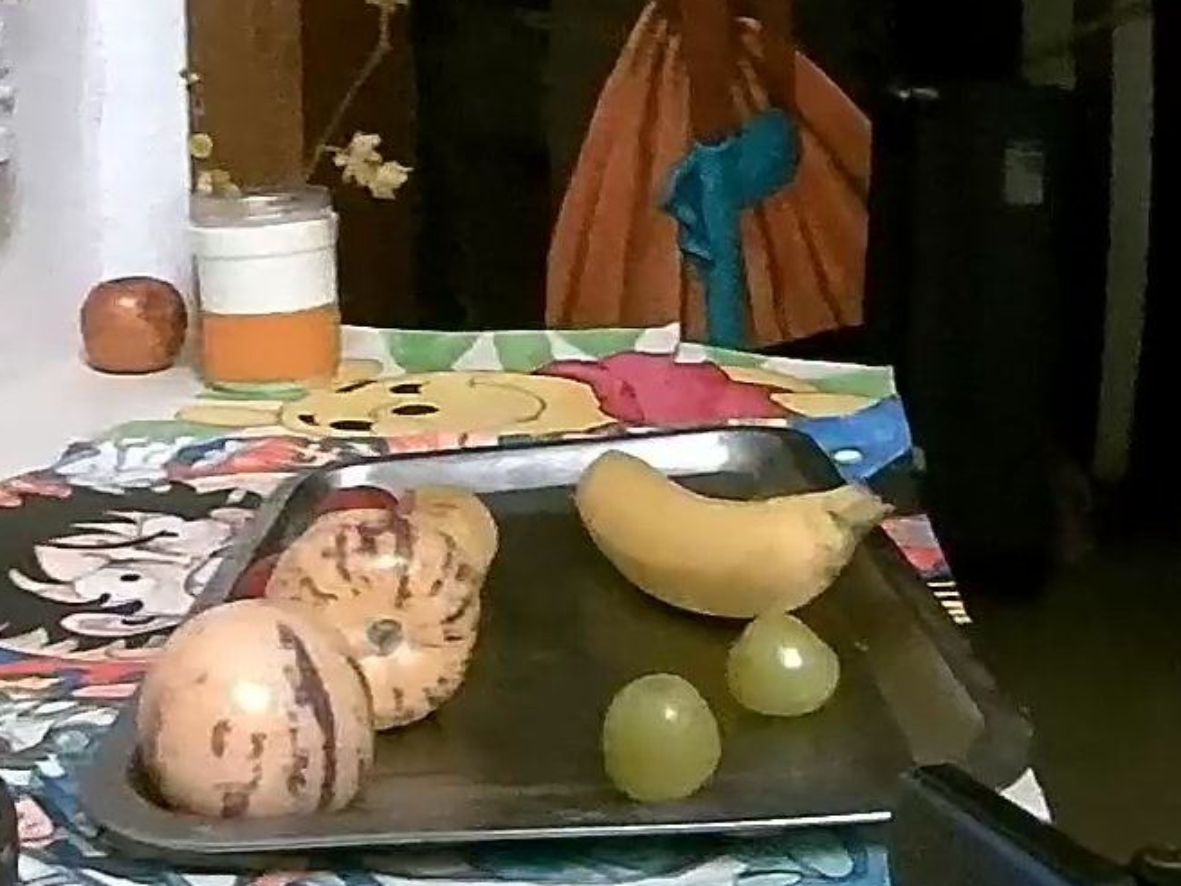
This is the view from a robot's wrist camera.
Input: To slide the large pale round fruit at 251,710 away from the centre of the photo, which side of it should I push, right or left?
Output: right
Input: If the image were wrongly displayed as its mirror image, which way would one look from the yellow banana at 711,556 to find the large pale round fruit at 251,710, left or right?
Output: right
